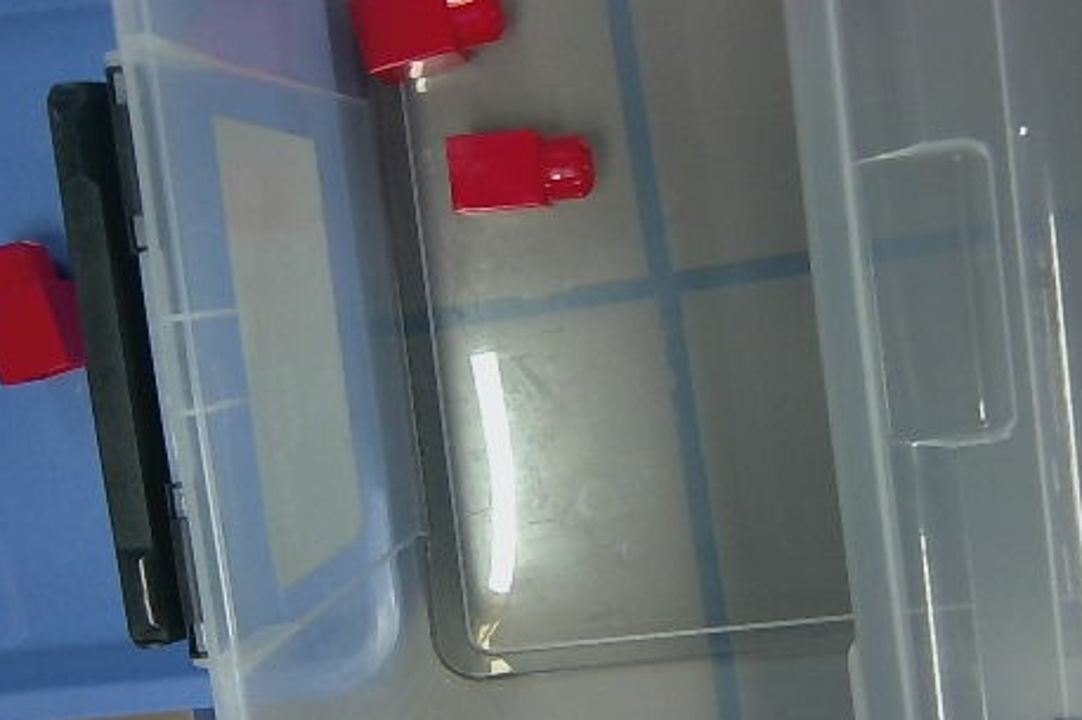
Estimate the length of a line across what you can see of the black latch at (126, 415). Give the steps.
Real span ≈ 17.4 cm
Opposite edges: (77, 82), (161, 645)
Span in the image = √((161 − 77)² + (645 − 82)²) = 569 px
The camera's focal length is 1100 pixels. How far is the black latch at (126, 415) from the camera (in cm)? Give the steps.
Distance from the camera = focal length × real span / span in the image = 1100 × 17.4 / 569 = 33.6 cm
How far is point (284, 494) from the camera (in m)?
0.356
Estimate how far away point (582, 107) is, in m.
0.463
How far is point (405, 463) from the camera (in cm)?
47.0
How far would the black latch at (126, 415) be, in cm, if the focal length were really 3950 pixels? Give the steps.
Distance from the camera = focal length × real span / span in the image = 3950 × 17.4 / 569 = 120.8 cm
